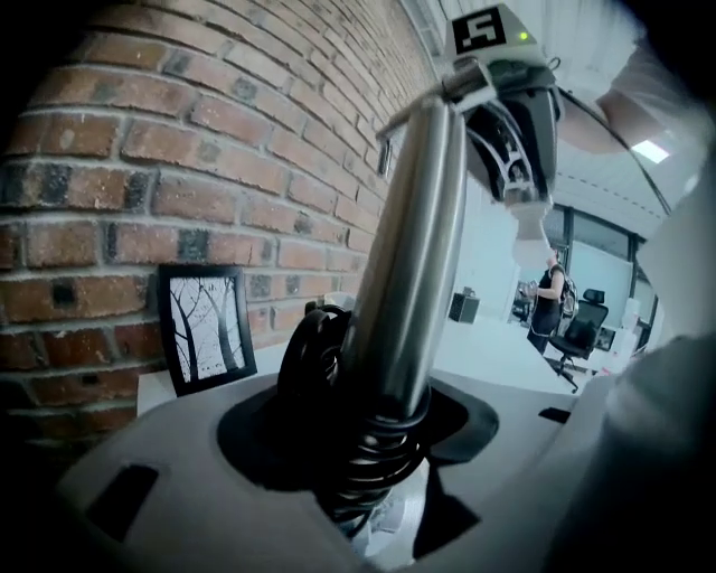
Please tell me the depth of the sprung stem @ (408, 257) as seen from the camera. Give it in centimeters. 6.8 cm
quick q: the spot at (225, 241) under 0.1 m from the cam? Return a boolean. false
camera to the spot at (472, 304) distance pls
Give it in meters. 0.637 m
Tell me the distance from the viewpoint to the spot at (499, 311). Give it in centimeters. 138.7 cm
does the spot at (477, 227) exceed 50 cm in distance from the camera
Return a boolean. true
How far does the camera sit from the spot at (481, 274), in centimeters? 157.1 cm
